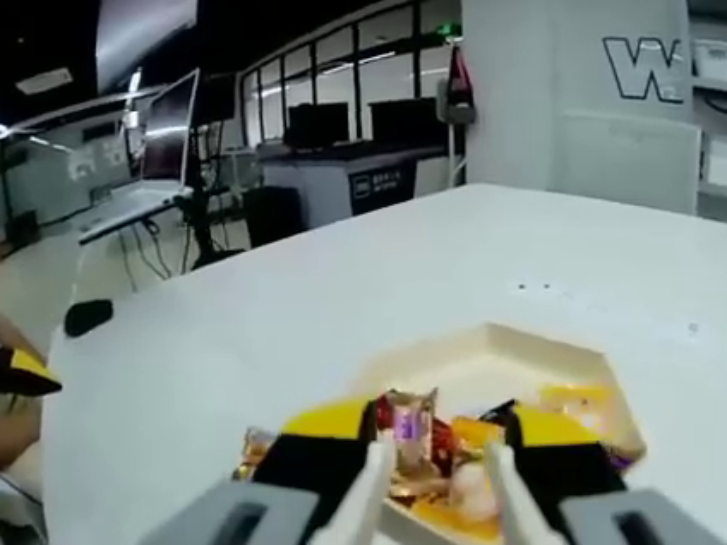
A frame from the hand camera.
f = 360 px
Is it point (x=309, y=105) or the wrapped candy at pixel (x=415, y=427) that's closer to the camera? Format: JSON Answer: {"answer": "wrapped candy at pixel (x=415, y=427)"}
3000 millimetres: is point (x=326, y=47) farther than that from the camera? Format: JSON Answer: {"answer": true}
how far away is the tray at pixel (x=530, y=359) from the camera in this shot
I need it in millimetres. Format: JSON Answer: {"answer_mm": 288}
Find the depth of point (x=588, y=76). I need it in millimetres. Format: JSON Answer: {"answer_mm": 1798}
